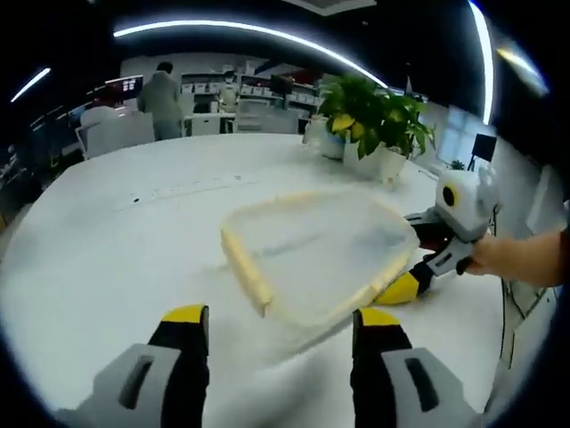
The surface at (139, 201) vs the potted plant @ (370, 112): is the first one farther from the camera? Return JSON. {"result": false}
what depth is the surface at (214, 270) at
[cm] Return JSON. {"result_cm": 18.4}
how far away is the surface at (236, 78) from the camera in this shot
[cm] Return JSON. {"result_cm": 424.5}
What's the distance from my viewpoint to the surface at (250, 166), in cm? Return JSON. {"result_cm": 45.6}
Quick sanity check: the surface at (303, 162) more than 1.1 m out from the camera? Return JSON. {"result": false}
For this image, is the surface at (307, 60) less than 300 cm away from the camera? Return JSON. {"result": false}
